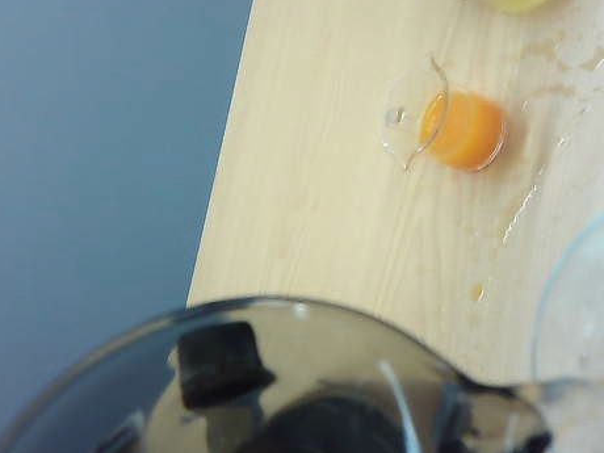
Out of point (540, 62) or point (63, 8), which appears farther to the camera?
point (63, 8)

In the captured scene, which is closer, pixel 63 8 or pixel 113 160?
pixel 63 8

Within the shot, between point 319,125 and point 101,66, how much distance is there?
10.05 inches

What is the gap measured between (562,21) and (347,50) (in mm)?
227

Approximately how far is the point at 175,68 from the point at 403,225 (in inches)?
14.85

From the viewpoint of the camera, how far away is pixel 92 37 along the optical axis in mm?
639

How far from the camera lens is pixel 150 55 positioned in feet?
2.21

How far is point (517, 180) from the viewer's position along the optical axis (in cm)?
36.0

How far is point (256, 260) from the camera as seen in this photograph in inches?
24.15

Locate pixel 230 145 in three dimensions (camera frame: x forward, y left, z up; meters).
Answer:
(0.714, 0.085, 0.097)

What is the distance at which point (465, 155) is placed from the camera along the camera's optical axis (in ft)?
1.22

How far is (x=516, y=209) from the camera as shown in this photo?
0.36 meters

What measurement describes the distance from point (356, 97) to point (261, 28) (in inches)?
9.39

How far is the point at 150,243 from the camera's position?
0.70 meters

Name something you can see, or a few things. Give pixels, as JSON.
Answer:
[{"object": "cup", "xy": [306, 428]}]

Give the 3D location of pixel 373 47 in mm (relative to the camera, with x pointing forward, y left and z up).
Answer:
(510, -62, 154)

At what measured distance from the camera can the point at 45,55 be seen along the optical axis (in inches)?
24.32

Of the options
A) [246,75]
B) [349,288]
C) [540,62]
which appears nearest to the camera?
[540,62]
